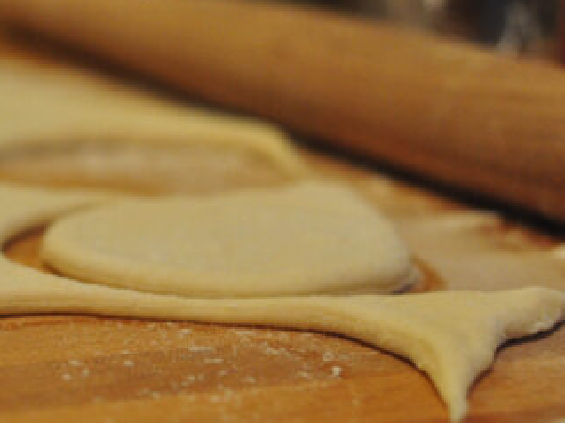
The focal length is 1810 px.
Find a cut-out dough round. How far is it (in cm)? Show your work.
Position in the image: (233, 244)
Endpoints: (45, 244), (404, 244)
Size in the image = 404 - 45 = 359 px
Actual size ≈ 9.2 cm
Distance = focal length × actual size / size in the image = 1810 × 9.2 / 359 = 46.4 cm
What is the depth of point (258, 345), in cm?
42.4
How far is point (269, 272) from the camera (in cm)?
44.5
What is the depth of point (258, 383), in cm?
40.4
